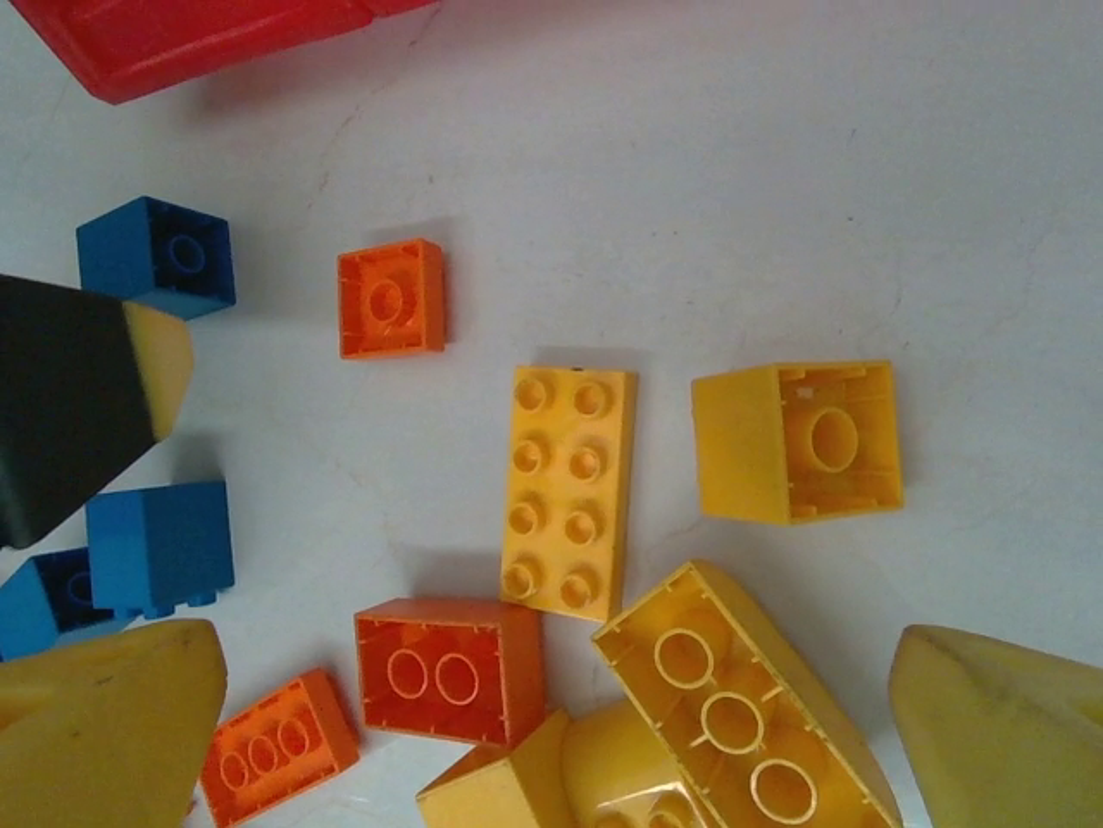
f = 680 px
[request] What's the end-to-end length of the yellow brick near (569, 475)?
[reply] ~0.062 metres
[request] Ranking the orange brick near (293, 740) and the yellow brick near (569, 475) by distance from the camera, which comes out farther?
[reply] the orange brick
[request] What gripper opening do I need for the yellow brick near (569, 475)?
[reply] ~0.032 metres
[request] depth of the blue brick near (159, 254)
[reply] ~0.219 metres
